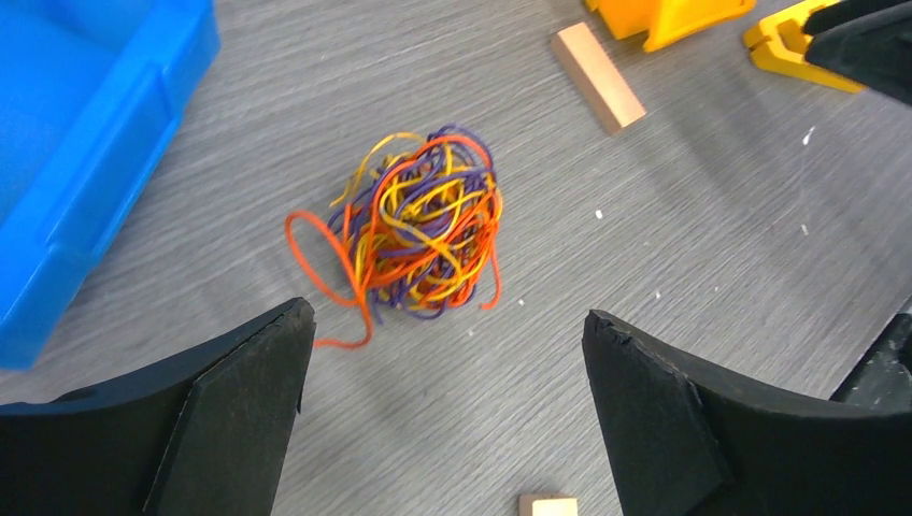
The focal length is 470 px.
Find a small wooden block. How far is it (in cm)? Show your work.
Pixel: (578, 48)
Opposite edges: (563, 29), (629, 124)
Span in the image = sqrt((629 - 563)^2 + (124 - 29)^2) = 116 px
Actual span ≈ 7.6 cm
Distance = focal length * actual span / span in the image = 470 * 7.6 / 116 = 30.8 cm
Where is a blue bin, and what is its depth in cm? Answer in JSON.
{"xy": [71, 86], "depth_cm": 20.6}
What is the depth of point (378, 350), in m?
0.224
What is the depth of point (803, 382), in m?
0.310
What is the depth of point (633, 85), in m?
0.328
